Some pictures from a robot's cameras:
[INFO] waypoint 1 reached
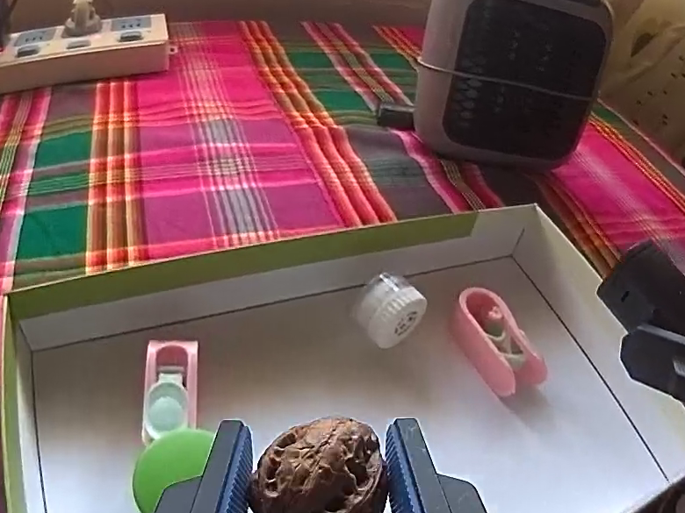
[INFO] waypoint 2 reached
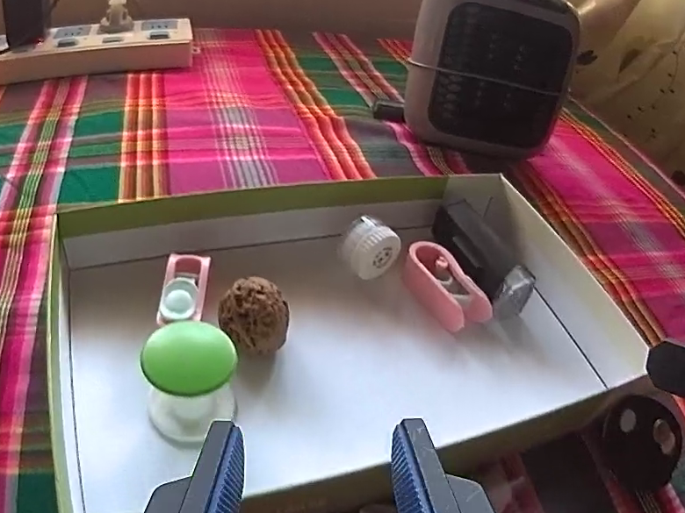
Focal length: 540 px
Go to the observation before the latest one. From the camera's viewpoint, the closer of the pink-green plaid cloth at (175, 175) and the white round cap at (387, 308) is the white round cap.
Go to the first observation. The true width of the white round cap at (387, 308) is 26 mm.
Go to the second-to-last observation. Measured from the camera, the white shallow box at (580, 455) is 195 mm away.
